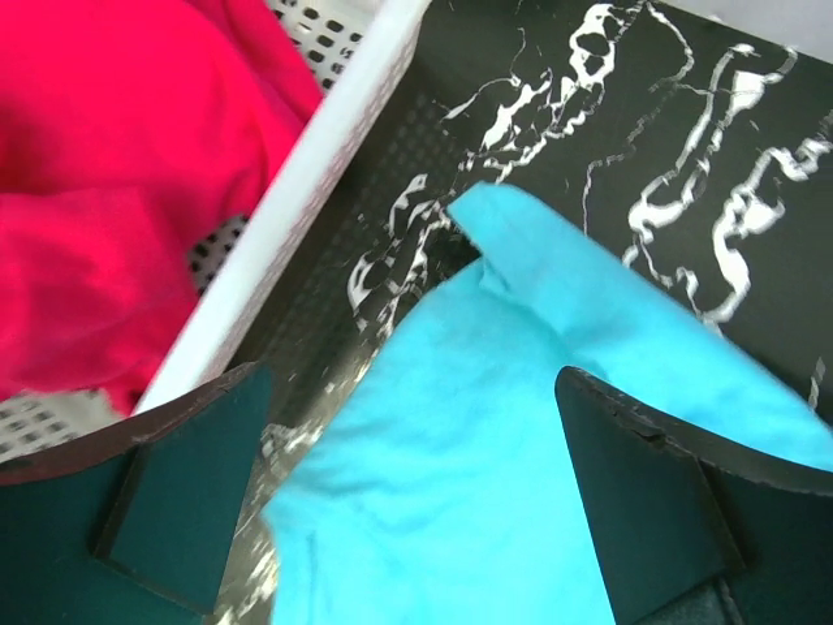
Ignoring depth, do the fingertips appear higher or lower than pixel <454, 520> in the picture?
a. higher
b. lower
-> a
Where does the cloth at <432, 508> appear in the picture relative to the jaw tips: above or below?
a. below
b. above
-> a
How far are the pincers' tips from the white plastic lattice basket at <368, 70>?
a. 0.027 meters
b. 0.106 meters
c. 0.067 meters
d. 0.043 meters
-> b
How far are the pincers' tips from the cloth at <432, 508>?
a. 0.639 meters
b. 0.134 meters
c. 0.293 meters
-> b
